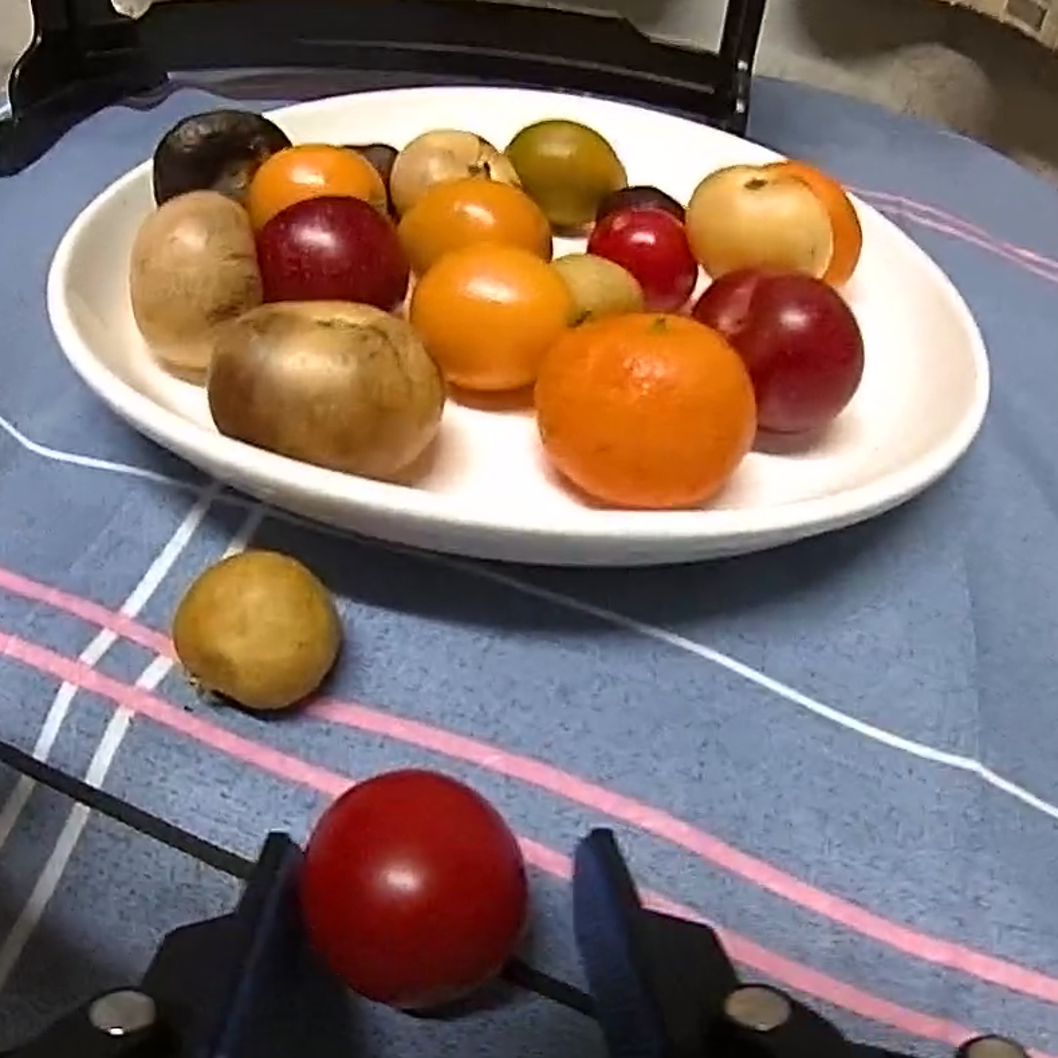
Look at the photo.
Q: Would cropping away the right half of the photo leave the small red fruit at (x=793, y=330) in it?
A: No
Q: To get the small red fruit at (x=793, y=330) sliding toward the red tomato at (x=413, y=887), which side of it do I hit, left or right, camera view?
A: Right
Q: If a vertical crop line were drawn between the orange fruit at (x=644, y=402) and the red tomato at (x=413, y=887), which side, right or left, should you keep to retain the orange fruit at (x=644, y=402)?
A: Right
